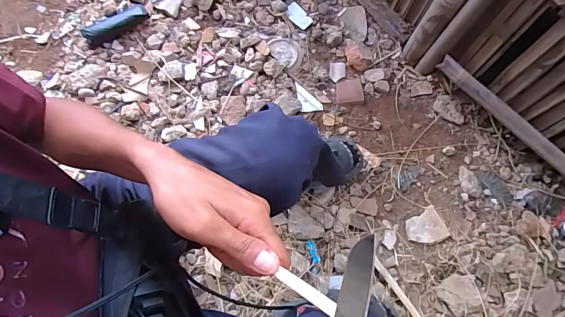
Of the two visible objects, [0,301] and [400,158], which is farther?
[400,158]

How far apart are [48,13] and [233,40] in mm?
646

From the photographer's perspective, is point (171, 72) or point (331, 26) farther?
point (331, 26)

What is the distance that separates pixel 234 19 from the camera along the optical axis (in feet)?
4.008

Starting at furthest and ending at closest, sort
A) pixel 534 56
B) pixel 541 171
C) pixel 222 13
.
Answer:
pixel 222 13
pixel 541 171
pixel 534 56

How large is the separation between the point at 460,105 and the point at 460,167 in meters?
0.219

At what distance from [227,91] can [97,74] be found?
406 millimetres

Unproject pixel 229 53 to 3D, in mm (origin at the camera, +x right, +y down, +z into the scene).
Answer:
(-173, -343, 1164)

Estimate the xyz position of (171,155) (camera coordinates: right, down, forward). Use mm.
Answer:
(-97, -3, 313)

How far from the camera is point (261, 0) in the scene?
123.6 cm

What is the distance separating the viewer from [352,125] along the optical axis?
111.3 centimetres

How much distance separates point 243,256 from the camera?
27.0 cm

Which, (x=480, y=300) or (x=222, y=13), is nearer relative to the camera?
(x=480, y=300)

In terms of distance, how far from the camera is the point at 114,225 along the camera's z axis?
1.317 feet

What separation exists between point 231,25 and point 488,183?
0.967m

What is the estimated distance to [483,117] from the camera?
3.711ft

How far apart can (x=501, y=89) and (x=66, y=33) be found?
1370 millimetres

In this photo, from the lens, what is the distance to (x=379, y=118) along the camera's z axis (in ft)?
3.695

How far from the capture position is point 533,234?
101.3 cm

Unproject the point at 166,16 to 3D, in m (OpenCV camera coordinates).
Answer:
(-0.393, -0.482, 1.206)

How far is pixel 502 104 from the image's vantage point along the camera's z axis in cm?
100.9

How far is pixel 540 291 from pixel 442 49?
0.723 metres

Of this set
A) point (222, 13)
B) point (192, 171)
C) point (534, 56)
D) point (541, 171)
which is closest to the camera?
point (192, 171)
